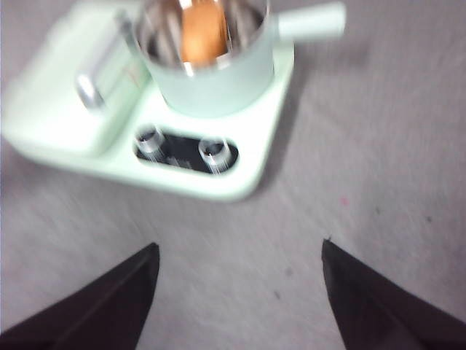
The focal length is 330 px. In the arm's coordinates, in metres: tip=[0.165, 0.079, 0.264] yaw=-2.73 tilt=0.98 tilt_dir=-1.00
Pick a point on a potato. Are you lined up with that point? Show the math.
Potato: pixel (202, 30)
Spot straight below the gripper: (296, 342)
Offset right in the image: about -0.063 m
Offset up in the image: about 0.287 m
Image right, in the arm's axes = (cos(yaw), sin(yaw)) = (cos(-2.73), sin(-2.73)) = (-0.916, -0.400)
Image up, in the arm's axes = (-sin(yaw), cos(yaw)) = (0.400, -0.916)
Move = offset right * image right + offset up * image up = -0.063 * (-0.916, -0.400) + 0.287 * (0.400, -0.916) = (0.173, -0.238) m
Target = tip + move = (0.165, 0.079) + (0.173, -0.238) = (0.338, -0.159) m
Distance to move = sqrt(0.173^2 + (-0.238)^2) = 0.294 m
Lined up (within 0.02 m)? 0.294 >= 0.02, so no
